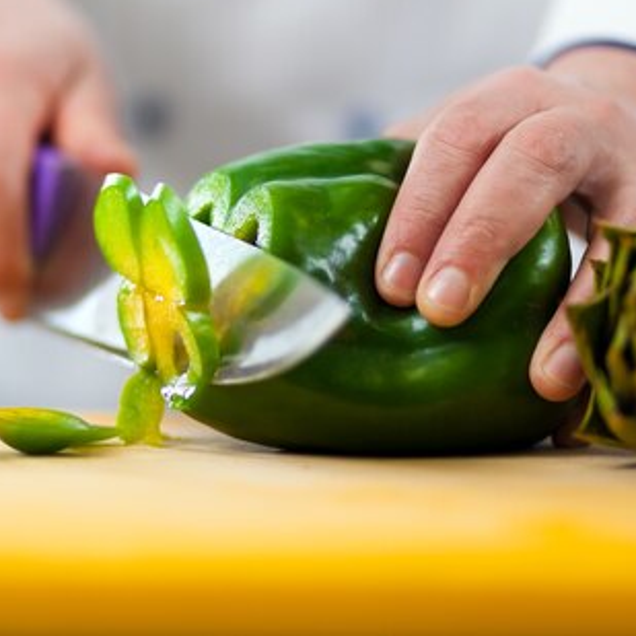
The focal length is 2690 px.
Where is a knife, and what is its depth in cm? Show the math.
Pixel: (227, 260)
Endpoints: (33, 235), (326, 338)
Span in pixels = √((326 − 33)² + (338 − 235)²) = 311 px
Real span ≈ 8.8 cm
Depth = focal length × real span / span in pixels = 2690 × 8.8 / 311 = 76.1 cm
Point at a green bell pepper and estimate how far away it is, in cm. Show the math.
Pixel: (379, 338)
Endpoints: (210, 173), (527, 445)
Span in pixels = √((527 − 210)² + (445 − 173)²) = 418 px
Real span ≈ 11.7 cm
Depth = focal length × real span / span in pixels = 2690 × 11.7 / 418 = 75.3 cm
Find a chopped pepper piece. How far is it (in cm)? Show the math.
Pixel: (157, 301)
Endpoints: (128, 178), (157, 441)
Span in pixels = √((157 − 128)² + (441 − 178)²) = 265 px
Real span ≈ 7.5 cm
Depth = focal length × real span / span in pixels = 2690 × 7.5 / 265 = 76.1 cm
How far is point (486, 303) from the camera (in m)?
0.757
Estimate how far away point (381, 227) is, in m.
0.764
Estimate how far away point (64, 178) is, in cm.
98.0
